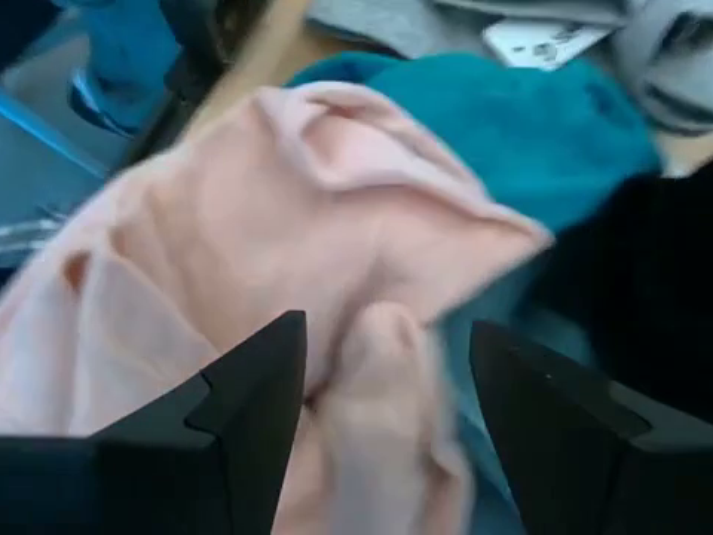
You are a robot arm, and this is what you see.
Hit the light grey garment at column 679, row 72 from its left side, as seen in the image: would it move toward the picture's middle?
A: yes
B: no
B
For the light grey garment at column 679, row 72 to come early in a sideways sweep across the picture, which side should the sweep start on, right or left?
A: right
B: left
A
